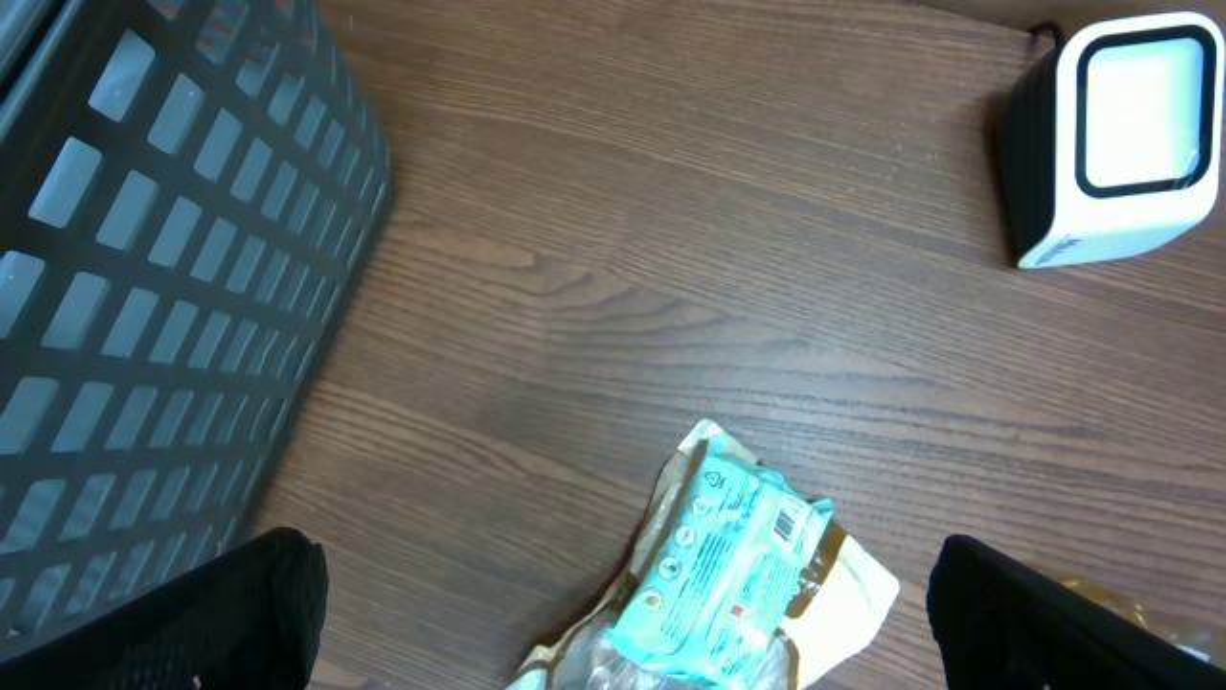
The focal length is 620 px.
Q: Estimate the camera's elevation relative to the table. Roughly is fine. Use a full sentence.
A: The lens's height over the table is 40 centimeters.
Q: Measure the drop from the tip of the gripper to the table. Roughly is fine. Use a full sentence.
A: The fingertips are 30 centimeters off the table.
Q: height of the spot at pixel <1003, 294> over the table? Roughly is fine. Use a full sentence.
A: The spot at pixel <1003, 294> is 0 centimeters above the table.
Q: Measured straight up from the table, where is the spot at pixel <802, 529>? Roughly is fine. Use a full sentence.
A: Relative to the table, the height of the spot at pixel <802, 529> is 3 centimeters.
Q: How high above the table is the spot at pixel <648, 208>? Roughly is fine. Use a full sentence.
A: Relative to the table, the height of the spot at pixel <648, 208> is 0 centimeters.
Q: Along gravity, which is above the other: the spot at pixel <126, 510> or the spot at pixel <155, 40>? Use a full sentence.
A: Of the spot at pixel <126, 510> and the spot at pixel <155, 40>, the spot at pixel <155, 40> is higher.
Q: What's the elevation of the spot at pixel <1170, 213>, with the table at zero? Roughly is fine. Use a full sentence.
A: Measured up from the table, the spot at pixel <1170, 213> is at 6 centimeters.
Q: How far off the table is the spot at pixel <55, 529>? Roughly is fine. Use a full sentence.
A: Measured up from the table, the spot at pixel <55, 529> is at 18 centimeters.
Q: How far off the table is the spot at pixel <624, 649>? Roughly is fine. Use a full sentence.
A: Measured up from the table, the spot at pixel <624, 649> is at 4 centimeters.
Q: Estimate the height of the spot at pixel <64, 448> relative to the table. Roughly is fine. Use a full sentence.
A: Relative to the table, the height of the spot at pixel <64, 448> is 19 centimeters.
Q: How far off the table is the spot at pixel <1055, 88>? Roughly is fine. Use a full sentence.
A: Relative to the table, the height of the spot at pixel <1055, 88> is 8 centimeters.
